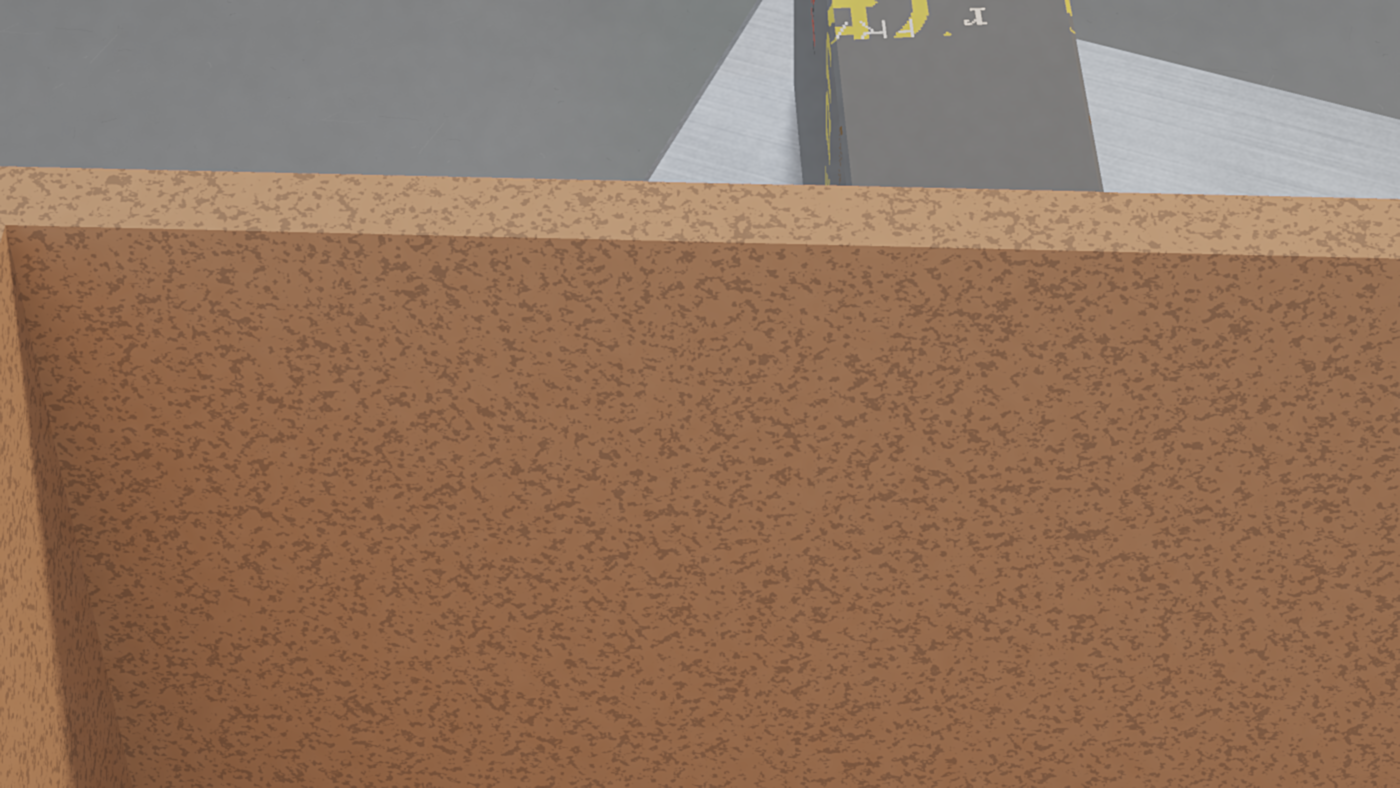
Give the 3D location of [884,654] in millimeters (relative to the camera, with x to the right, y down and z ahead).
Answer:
(23, 33, 427)

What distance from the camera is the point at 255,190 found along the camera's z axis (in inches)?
15.15

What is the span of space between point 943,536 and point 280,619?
0.085 metres

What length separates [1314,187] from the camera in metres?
0.631

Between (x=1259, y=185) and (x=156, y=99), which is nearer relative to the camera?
(x=1259, y=185)

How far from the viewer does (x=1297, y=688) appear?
0.427 metres

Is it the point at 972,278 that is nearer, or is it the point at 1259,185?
the point at 972,278

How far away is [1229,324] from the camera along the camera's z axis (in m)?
0.382

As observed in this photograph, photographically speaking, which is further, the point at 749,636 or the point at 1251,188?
the point at 1251,188

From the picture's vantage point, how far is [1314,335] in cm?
38.3

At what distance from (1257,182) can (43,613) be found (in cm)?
29.9

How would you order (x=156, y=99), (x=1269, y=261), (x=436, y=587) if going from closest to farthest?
(x=1269, y=261) → (x=436, y=587) → (x=156, y=99)

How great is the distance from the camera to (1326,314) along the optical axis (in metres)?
0.380

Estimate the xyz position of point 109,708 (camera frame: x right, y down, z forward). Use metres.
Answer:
(-0.076, 0.041, 0.440)

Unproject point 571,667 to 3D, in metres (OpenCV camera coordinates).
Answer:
(-0.016, 0.035, 0.432)

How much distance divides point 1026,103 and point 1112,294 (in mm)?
135

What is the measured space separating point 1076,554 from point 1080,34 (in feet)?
4.820

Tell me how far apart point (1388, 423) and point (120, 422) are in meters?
0.148

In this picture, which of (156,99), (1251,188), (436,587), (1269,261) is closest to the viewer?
(1269,261)

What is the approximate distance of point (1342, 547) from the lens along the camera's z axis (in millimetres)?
408

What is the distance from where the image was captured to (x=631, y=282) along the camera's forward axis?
15.06 inches

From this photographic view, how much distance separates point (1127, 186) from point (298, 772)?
241mm

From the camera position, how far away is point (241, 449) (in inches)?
15.99
